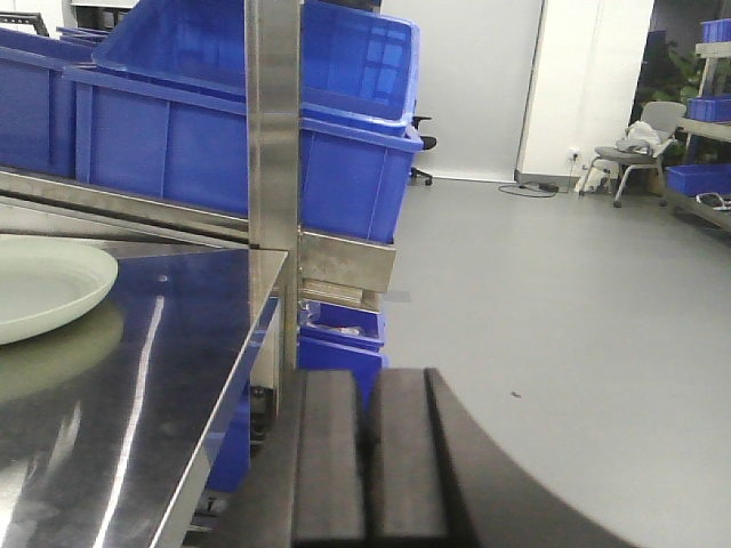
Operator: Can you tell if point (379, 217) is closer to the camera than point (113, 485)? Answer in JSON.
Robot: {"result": false}
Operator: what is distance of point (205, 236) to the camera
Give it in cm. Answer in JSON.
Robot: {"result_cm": 75.7}
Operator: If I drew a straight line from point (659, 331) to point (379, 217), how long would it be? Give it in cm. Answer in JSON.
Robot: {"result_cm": 219.8}
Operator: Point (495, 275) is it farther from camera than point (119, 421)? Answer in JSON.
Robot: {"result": true}
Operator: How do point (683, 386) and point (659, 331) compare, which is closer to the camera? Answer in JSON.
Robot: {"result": "point (683, 386)"}
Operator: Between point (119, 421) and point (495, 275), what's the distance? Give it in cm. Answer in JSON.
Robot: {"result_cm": 295.1}
